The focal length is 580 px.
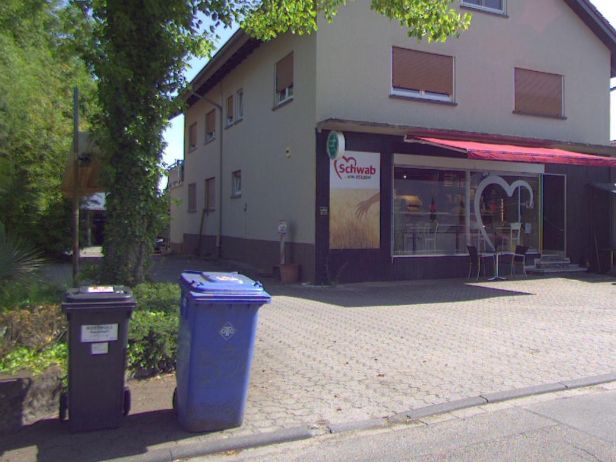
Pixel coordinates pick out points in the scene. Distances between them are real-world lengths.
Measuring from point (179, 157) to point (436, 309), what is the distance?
71.2ft

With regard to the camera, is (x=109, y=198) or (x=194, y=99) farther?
(x=194, y=99)

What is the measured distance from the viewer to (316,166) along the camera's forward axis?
13.7 metres

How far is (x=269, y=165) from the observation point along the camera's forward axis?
16.5 metres

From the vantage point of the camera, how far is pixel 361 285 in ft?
42.0

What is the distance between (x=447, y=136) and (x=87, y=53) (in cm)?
937

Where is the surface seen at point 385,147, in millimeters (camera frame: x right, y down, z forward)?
(1915, -1991, 14311)

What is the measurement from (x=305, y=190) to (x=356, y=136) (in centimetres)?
177

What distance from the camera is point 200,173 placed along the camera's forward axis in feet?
81.8

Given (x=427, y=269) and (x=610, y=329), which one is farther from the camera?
(x=427, y=269)

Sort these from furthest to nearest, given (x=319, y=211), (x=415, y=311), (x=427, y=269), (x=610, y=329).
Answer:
(x=427, y=269) → (x=319, y=211) → (x=415, y=311) → (x=610, y=329)

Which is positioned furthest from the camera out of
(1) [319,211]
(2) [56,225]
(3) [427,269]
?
(2) [56,225]

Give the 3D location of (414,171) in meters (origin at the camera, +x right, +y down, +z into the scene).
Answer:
(3.88, -2.04, 20.81)

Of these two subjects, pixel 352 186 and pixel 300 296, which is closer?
pixel 300 296

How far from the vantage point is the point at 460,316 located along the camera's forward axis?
9314mm

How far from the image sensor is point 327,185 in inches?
543

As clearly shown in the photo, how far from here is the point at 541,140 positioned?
1565 cm

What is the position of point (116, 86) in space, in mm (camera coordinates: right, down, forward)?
(-2261, -1657, 7234)

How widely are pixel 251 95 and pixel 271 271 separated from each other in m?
5.88

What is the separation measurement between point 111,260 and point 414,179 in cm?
1490

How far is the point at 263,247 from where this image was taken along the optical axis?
16991mm

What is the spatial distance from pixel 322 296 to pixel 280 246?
3788mm

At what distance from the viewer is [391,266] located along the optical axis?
14508 millimetres
